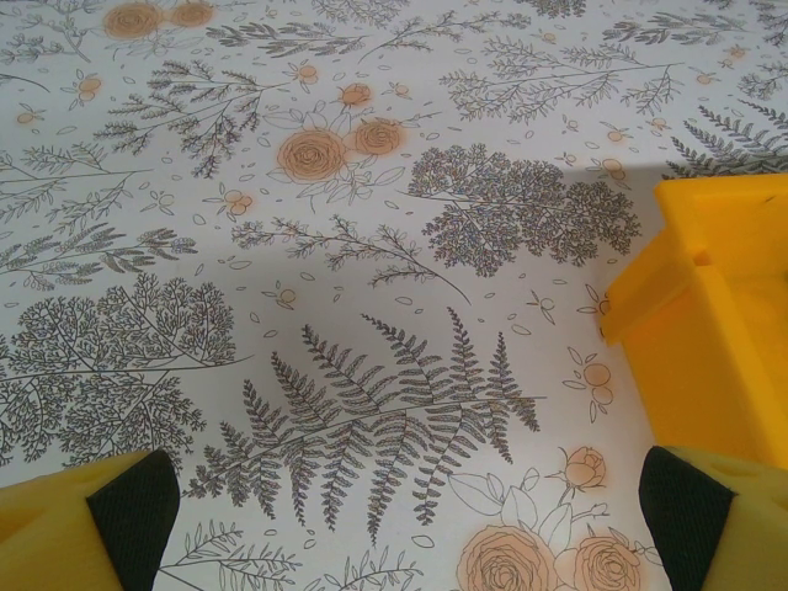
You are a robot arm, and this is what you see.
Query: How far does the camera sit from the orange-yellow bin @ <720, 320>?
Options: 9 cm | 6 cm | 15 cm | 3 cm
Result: 15 cm
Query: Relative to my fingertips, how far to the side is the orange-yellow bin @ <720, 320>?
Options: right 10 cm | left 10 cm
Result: right 10 cm
